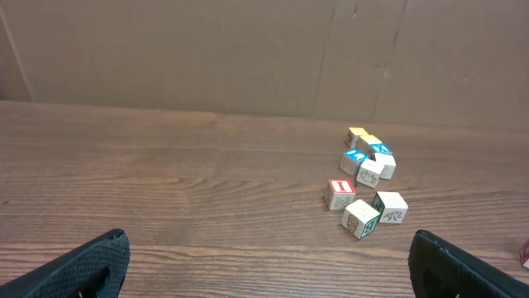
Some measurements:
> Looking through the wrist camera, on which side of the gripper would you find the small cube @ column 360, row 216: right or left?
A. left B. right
B. right
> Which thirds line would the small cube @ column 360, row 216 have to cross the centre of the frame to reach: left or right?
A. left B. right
A. left
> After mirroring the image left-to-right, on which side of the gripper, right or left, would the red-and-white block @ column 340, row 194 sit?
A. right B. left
B. left
